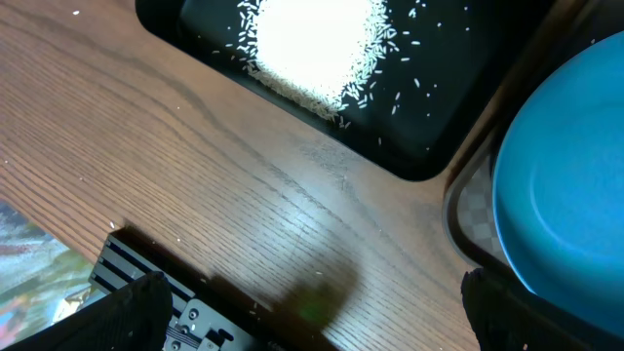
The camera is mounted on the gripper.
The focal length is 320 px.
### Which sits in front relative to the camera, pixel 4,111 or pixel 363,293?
pixel 363,293

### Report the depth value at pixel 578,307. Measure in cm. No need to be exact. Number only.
23

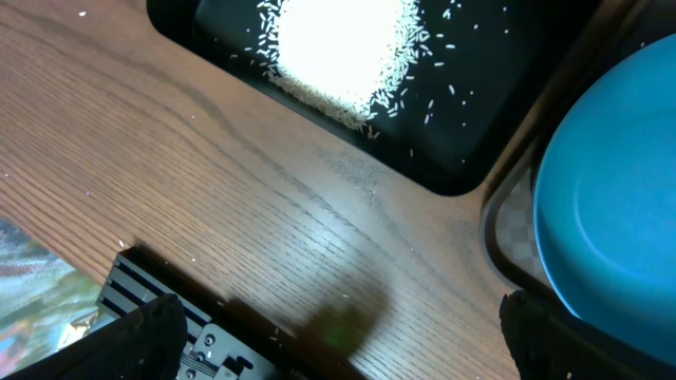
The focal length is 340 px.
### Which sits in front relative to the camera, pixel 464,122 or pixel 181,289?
pixel 464,122

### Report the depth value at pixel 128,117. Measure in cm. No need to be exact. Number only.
31

